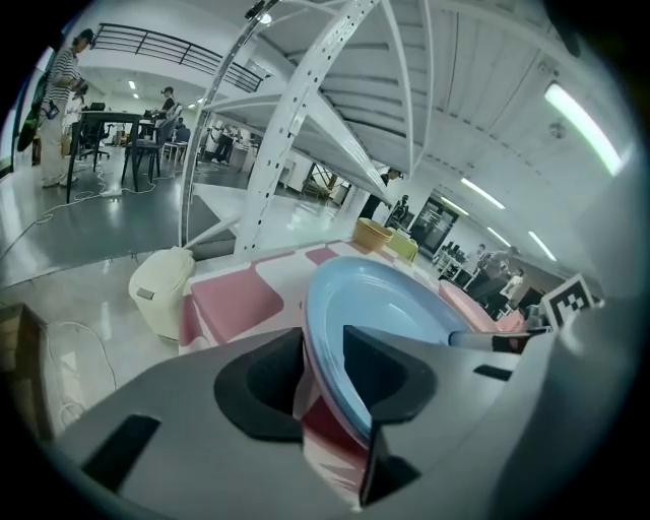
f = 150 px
[INFO] the spot at pixel (345, 207)/the blue plate closer to camera: The blue plate
[INFO] farther one between the spot at pixel (379, 146) and the spot at pixel (351, 201): The spot at pixel (351, 201)
